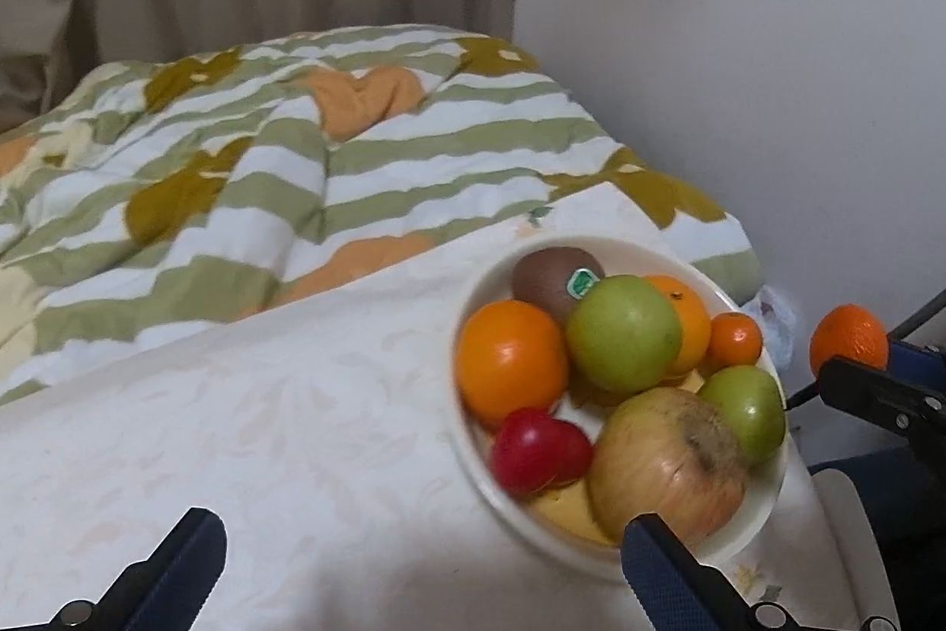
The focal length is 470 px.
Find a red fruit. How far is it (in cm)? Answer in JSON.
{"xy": [541, 451], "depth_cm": 17.3}
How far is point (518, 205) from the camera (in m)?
0.502
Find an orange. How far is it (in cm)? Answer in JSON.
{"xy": [511, 358], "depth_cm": 19.0}
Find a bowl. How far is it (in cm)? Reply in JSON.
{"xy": [617, 255], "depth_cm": 26.2}
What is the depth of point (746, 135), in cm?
56.5
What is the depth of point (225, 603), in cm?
18.2
